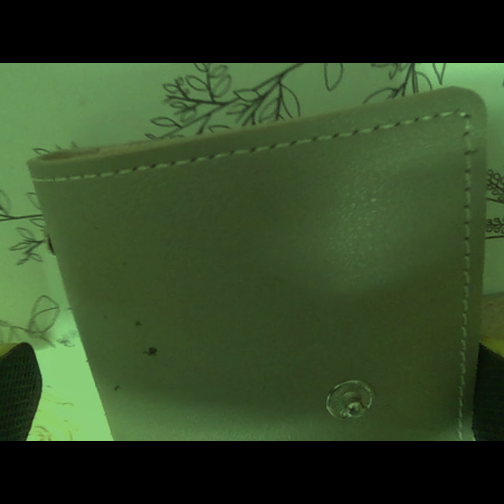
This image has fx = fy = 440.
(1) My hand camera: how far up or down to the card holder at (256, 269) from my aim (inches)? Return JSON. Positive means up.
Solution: {"up_in": 1.2}
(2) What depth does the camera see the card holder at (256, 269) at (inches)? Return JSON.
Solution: {"value_in": 2.8}
